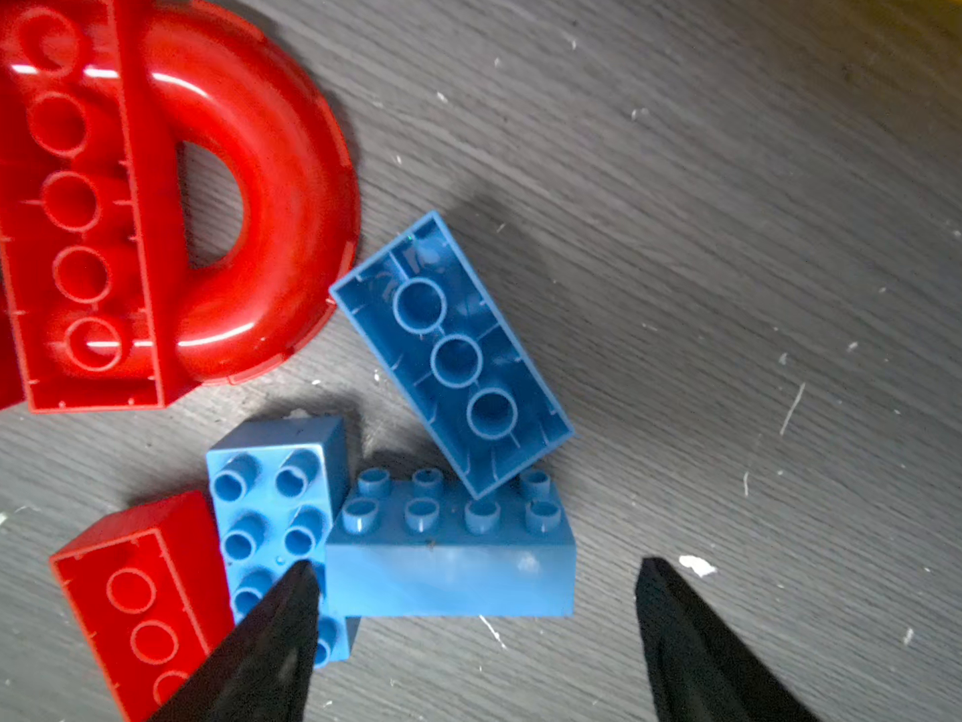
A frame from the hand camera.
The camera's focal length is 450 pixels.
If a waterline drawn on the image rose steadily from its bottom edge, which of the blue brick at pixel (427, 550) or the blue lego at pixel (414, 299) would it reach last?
the blue lego

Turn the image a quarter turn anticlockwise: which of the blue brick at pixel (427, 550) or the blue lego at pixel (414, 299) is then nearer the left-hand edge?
the blue lego

